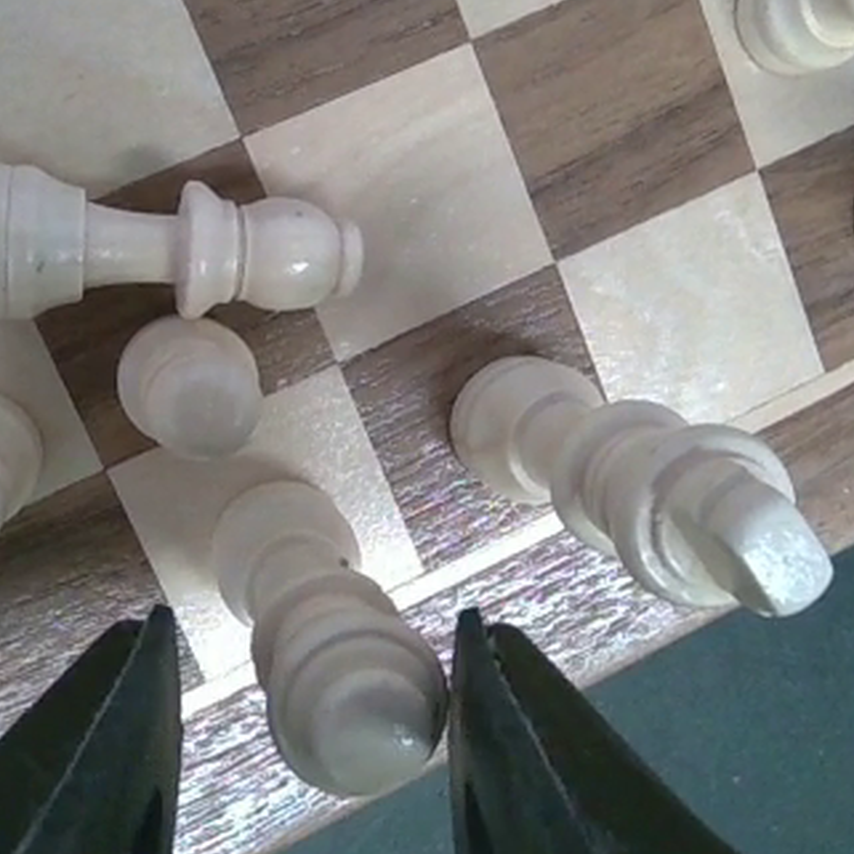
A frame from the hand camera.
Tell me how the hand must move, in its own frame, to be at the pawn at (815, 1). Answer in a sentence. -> It's 2.3 in right, 2.0 in up and 2.2 in forward in the gripper's frame.
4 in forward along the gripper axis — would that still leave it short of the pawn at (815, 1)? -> no
